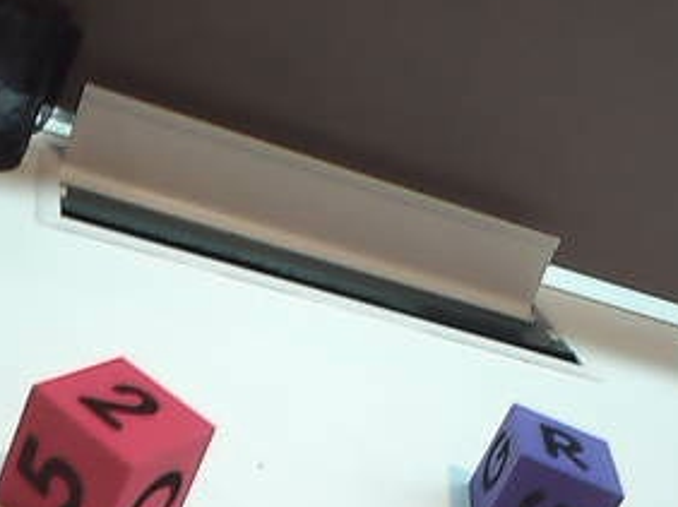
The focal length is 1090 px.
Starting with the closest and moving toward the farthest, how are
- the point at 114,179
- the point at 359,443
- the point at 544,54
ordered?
the point at 359,443
the point at 114,179
the point at 544,54

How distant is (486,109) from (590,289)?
0.718 feet

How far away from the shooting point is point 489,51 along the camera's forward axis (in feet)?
2.538

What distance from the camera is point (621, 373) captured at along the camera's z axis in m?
0.785

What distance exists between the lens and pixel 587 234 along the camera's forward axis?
2.851 feet

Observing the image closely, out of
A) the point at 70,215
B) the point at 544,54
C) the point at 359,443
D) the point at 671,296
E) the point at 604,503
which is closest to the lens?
the point at 604,503

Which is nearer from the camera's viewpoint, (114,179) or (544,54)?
(114,179)

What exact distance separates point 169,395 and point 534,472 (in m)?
0.180

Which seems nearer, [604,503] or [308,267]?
[604,503]

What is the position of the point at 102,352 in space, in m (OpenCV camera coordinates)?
(-0.114, 0.048, 0.519)

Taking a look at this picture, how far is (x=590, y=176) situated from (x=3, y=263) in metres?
0.466

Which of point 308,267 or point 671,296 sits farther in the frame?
point 671,296

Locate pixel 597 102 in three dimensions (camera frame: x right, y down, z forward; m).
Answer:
(0.187, -0.110, 0.810)

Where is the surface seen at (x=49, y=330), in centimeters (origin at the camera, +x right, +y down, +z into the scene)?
(-14.0, 3.7, 51.8)

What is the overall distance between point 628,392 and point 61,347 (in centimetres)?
41.4

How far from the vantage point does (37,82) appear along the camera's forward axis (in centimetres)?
65.6

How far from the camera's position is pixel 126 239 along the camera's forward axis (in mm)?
647

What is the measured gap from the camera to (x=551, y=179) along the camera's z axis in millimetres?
837

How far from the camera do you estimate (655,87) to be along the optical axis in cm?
81.3

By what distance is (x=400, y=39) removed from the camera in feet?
2.484

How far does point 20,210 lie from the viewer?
0.625 m

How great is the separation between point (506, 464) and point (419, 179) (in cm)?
34.3

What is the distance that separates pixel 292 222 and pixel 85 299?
0.234 m
